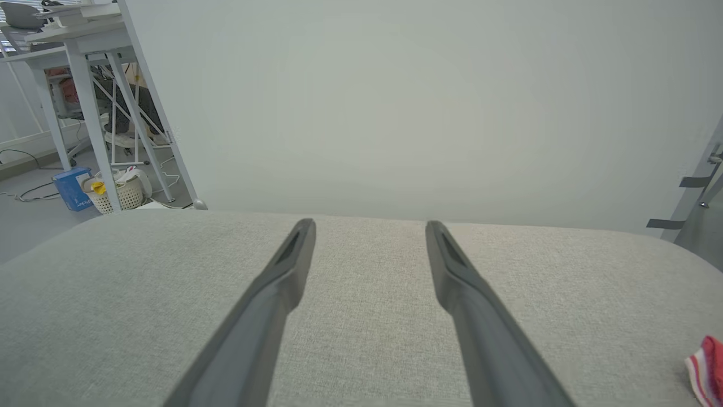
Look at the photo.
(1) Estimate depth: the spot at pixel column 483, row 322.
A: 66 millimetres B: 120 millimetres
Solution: A
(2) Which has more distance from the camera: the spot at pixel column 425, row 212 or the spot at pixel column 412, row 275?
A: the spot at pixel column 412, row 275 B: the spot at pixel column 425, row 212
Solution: B
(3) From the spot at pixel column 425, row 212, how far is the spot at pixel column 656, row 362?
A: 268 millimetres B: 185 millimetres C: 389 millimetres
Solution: C
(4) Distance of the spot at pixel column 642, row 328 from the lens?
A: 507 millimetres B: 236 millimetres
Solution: B
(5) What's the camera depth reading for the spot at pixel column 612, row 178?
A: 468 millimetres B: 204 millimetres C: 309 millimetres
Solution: A
